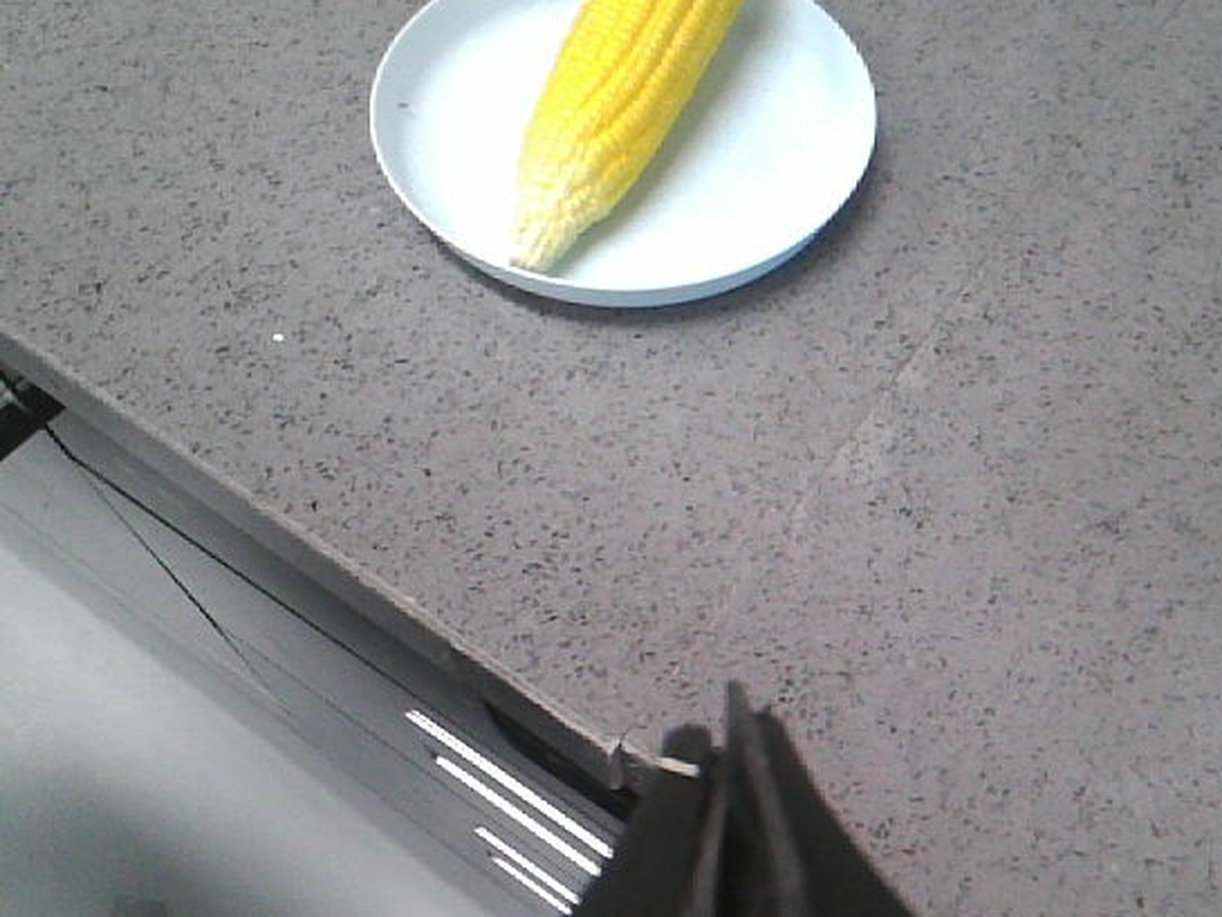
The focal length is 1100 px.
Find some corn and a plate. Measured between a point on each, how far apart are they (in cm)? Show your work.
Corn: at (635, 54), depth ≈ 37.9 cm
Plate: at (765, 151), depth ≈ 42.0 cm
Offset across the image ≈ 5.0 cm
Depth offset = 42.0 - 37.9 = 4.1 cm
Straight-line distance = √(offset across the image² + depth offset²) = √(5.0² + 4.1²) = 6.5 cm
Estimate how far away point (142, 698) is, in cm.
123.1
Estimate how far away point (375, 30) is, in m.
0.449
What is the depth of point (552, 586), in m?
0.328
